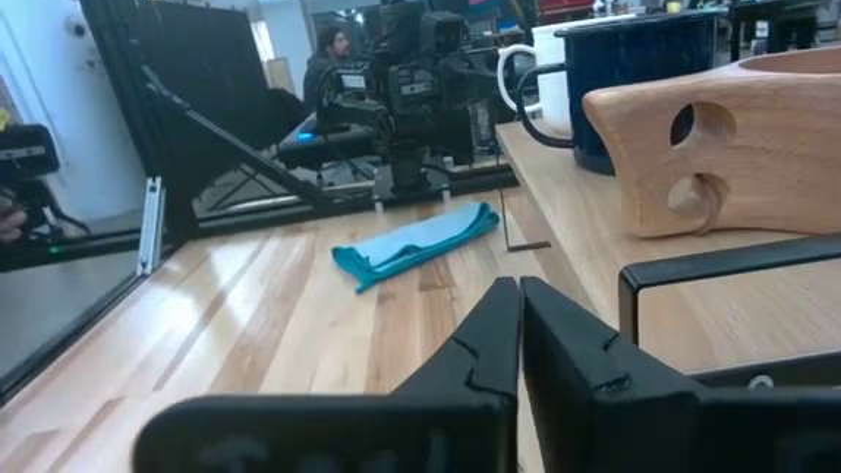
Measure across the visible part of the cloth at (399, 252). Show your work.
Physical span: about 19.7 cm
Edges: (346, 270), (498, 221)
Apparent span = sqrt((498 - 346)^2 + (270 - 221)^2) = 160 px
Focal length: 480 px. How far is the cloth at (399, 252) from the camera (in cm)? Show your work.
Distance = focal length * physical span / apparent span = 480 * 19.7 / 160 = 59.1 cm
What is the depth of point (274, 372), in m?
0.398
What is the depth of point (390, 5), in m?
0.617
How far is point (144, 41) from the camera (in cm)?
66.7
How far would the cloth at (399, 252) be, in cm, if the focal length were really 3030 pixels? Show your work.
Distance = focal length * physical span / apparent span = 3030 * 19.7 / 160 = 373.1 cm
